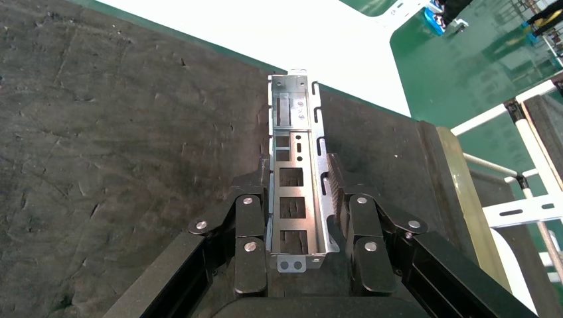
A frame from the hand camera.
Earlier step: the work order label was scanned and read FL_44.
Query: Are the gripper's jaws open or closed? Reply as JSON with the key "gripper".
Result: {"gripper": "open"}
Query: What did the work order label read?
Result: FL_44
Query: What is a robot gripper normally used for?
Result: It is used to grasp, hold and move objects.
Query: how far away is the spot at (120, 132) from the camera in this shot
Use centimeters.
Result: Maybe 15.1 cm.
Query: Give the range difference of the spot at (54, 208) relative to the spot at (436, 303). Use centimeters.
Result: My estimate is 3.1 cm.
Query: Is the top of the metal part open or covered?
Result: Open
